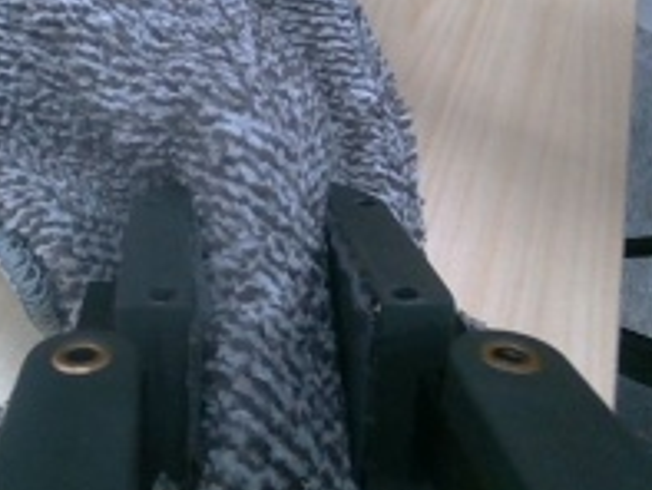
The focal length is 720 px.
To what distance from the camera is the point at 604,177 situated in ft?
0.703

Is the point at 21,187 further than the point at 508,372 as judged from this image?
Yes

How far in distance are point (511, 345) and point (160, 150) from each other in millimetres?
50

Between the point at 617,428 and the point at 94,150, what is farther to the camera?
the point at 94,150

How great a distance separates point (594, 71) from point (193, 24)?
6.63 inches

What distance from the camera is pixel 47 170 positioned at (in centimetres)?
9.6

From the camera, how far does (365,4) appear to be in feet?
0.705

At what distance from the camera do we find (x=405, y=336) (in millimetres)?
80

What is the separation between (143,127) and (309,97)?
0.026 metres

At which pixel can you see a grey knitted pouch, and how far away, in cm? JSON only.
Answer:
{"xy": [143, 67], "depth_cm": 10.0}

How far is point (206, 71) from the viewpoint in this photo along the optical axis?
0.099 metres

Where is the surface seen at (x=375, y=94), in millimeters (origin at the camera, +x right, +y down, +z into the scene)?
(8, -26, 125)

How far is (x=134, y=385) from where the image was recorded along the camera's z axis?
65mm

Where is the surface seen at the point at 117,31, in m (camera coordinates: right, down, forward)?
(-0.031, -0.032, 0.102)

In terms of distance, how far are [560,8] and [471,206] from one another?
0.100 meters

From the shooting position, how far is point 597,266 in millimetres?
196

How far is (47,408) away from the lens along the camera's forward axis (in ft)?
0.199

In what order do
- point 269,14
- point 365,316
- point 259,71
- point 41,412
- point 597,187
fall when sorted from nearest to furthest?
1. point 41,412
2. point 365,316
3. point 259,71
4. point 269,14
5. point 597,187
